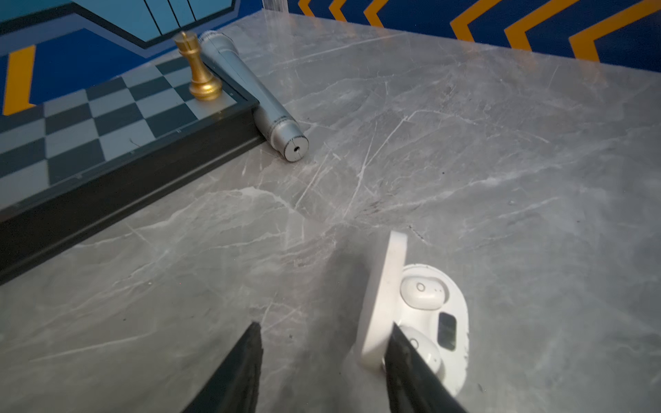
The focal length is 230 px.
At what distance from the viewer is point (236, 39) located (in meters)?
0.410

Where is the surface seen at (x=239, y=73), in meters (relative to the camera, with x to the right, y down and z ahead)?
(-0.087, -0.127, 0.245)

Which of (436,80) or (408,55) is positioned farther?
(408,55)

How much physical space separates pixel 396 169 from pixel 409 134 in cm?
4.9

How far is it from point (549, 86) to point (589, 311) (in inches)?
9.82

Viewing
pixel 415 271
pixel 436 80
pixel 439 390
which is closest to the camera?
pixel 439 390

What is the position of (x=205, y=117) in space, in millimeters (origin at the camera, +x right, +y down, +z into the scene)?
(-100, -68, 200)

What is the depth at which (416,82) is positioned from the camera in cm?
28.6

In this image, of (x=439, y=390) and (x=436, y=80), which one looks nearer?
(x=439, y=390)

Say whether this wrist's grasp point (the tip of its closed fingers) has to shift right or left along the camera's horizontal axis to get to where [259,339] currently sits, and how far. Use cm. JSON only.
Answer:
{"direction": "left", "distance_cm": 2.4}

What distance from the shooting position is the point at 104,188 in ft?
0.562

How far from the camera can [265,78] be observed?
1.029ft

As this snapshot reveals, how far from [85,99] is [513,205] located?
1.296 ft

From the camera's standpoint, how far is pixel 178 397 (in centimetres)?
11.8

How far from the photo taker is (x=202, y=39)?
0.938 ft

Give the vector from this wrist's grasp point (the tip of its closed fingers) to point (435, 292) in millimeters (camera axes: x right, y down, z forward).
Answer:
(58, -8, 23)

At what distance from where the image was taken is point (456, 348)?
10.7cm

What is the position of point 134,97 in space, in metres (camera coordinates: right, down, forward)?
(-0.184, -0.096, 0.227)

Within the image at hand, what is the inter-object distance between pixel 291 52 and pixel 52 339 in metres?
0.386

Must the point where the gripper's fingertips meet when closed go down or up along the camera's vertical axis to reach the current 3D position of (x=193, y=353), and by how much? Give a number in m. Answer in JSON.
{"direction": "down", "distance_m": 0.028}

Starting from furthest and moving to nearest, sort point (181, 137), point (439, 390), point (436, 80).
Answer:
point (436, 80) > point (181, 137) > point (439, 390)

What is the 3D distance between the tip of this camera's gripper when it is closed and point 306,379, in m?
0.043

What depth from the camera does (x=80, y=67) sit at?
13.23 inches

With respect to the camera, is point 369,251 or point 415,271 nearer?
point 415,271

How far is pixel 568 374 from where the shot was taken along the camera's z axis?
11.5 centimetres

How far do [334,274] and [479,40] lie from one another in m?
0.462
